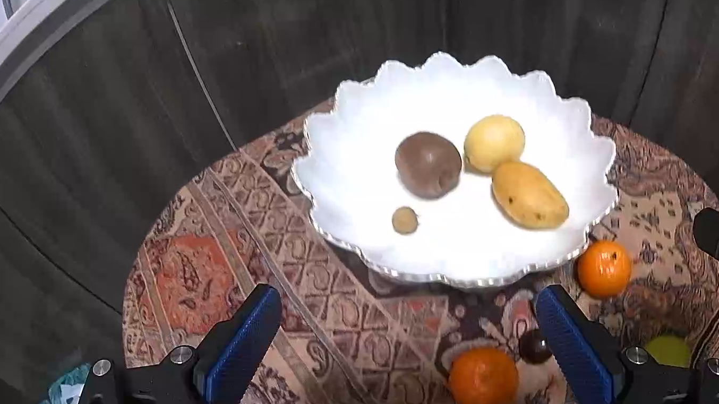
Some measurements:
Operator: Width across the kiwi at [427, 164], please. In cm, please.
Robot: about 5.8 cm
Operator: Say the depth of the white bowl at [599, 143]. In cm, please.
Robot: about 26.5 cm
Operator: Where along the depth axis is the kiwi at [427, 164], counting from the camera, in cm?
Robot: about 27.9 cm
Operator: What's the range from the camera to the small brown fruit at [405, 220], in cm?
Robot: about 27.6 cm
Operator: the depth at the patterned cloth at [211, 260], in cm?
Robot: about 28.4 cm
